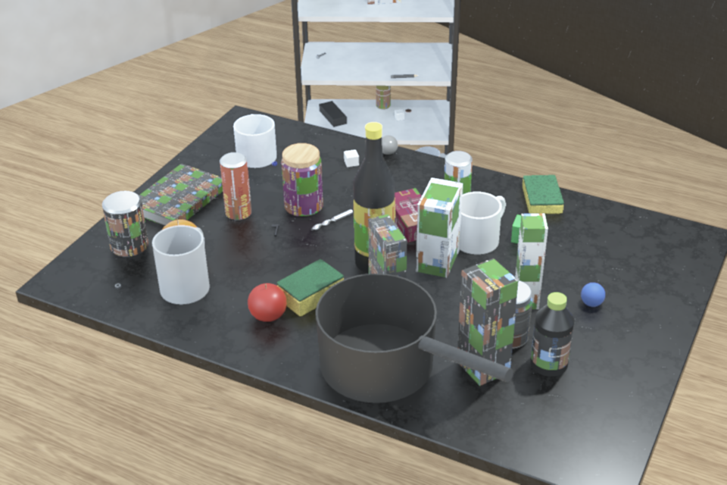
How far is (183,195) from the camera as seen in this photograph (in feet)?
7.254

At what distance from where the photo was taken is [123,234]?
204.8 cm

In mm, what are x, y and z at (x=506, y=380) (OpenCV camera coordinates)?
(216, 208, 1616)

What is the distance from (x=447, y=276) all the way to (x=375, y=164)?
10.51 inches

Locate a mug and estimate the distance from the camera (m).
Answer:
[482, 228], 2.042 m

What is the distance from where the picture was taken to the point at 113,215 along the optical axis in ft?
6.635

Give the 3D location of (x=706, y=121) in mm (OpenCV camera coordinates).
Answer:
(1313, -462, 4091)

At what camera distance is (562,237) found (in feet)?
6.951

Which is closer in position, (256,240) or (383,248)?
(383,248)

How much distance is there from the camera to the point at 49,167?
4035mm

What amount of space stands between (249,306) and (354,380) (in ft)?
0.899

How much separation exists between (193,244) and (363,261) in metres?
0.319

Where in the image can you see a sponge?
[308,286]

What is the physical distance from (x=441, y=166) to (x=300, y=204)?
0.354 meters

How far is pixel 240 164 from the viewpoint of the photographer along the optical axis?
6.898 feet

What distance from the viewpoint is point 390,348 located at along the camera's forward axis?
186.1 centimetres

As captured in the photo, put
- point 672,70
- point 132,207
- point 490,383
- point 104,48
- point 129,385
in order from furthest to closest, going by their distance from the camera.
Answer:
point 104,48 > point 672,70 > point 129,385 > point 132,207 > point 490,383

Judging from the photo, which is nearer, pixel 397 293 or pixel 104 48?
pixel 397 293

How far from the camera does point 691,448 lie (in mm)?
2886
